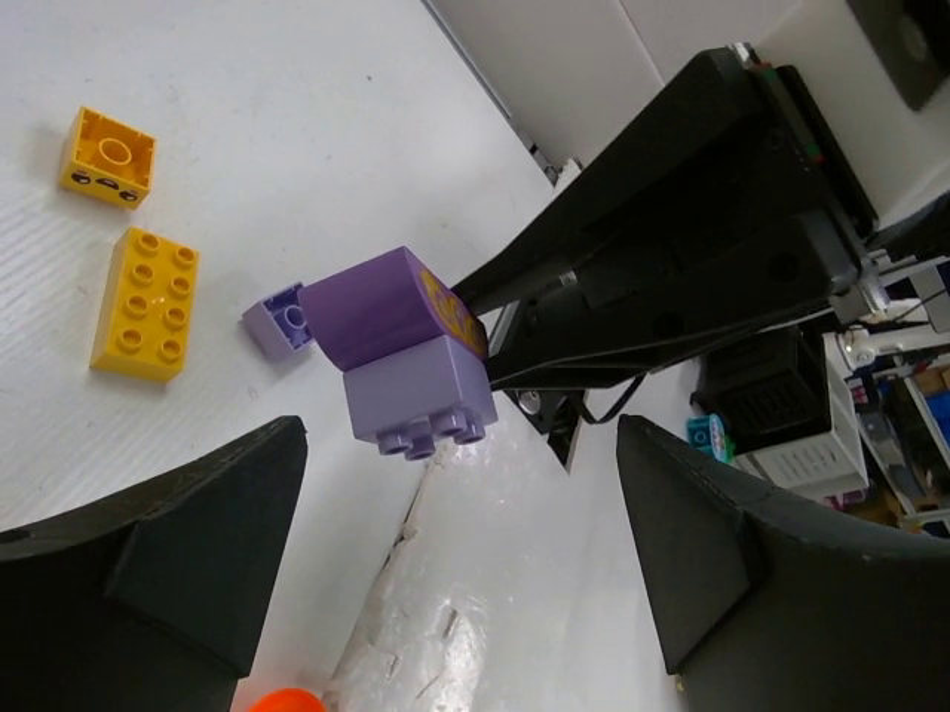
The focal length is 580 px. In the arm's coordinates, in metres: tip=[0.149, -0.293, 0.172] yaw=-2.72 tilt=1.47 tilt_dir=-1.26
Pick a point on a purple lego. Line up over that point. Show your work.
Purple lego: at (397, 356)
Where the gripper would land: (456, 427)
Gap right in the picture ≈ -0.016 m
Gap up in the picture ≈ 0.017 m
Picture right, in the arm's axes = (cos(yaw), sin(yaw)) = (cos(-2.72), sin(-2.72)) = (-0.912, -0.409)
Picture up, in the arm's axes = (-sin(yaw), cos(yaw)) = (0.409, -0.912)
Move = gap right × picture right + gap up × picture up = -0.016 × (-0.912, -0.409) + 0.017 × (0.409, -0.912) = (0.022, -0.009) m
Target = tip + move = (0.149, -0.293) + (0.022, -0.009) = (0.171, -0.302) m
Length of the move = √(0.022² + (-0.009)²) = 0.024 m
Lined up to begin with (within 0.02 m)? 0.024 ≥ 0.02, so no
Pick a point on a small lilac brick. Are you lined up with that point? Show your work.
Small lilac brick: at (276, 321)
Where the gripper would land: (456, 427)
Gap right in the picture ≈ 0.011 m, after correcting for the viewing angle (in raw pixels, the point is left of the landing spot)
Gap up in the picture ≈ 0.112 m
Picture right, in the arm's axes = (cos(yaw), sin(yaw)) = (cos(-2.72), sin(-2.72)) = (-0.912, -0.409)
Picture up, in the arm's axes = (-sin(yaw), cos(yaw)) = (0.409, -0.912)
Move = gap right × picture right + gap up × picture up = 0.011 × (-0.912, -0.409) + 0.112 × (0.409, -0.912) = (0.036, -0.107) m
Target = tip + move = (0.149, -0.293) + (0.036, -0.107) = (0.185, -0.400) m
Length of the move = √(0.036² + (-0.107)²) = 0.113 m
Lined up (within 0.02 m)? 0.113 ≥ 0.02, so no
